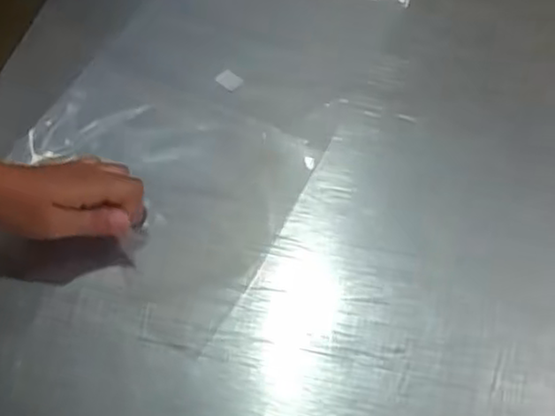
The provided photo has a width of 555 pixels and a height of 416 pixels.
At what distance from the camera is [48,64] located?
2.107ft

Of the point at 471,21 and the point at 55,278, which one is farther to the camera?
the point at 471,21

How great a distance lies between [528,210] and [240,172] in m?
0.23

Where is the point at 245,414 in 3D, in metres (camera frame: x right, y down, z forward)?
(-0.022, 0.138, 0.470)

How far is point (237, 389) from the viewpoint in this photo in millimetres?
479

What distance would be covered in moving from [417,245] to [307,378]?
5.21 inches

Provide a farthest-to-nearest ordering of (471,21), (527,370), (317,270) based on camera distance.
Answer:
(471,21)
(317,270)
(527,370)

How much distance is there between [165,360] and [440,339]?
19.1 cm

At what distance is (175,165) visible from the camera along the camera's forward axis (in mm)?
575

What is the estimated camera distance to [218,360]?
1.608 feet

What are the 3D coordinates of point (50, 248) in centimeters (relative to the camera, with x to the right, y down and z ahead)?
(-17.3, 3.1, 53.4)

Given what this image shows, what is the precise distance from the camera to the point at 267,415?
0.47 m

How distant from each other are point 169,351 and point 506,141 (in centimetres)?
31.6

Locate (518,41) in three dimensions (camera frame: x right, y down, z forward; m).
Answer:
(0.215, -0.149, 0.634)

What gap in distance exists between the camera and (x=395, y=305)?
508mm

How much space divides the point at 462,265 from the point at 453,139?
122 millimetres

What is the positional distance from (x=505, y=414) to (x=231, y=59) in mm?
380

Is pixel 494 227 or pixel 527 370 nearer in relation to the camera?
pixel 527 370

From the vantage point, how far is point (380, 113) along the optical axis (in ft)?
1.99

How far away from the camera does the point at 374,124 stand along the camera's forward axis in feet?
1.97

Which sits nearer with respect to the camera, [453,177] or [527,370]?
[527,370]

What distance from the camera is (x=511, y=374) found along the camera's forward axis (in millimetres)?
472

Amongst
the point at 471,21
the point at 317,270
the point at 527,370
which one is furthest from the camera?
the point at 471,21
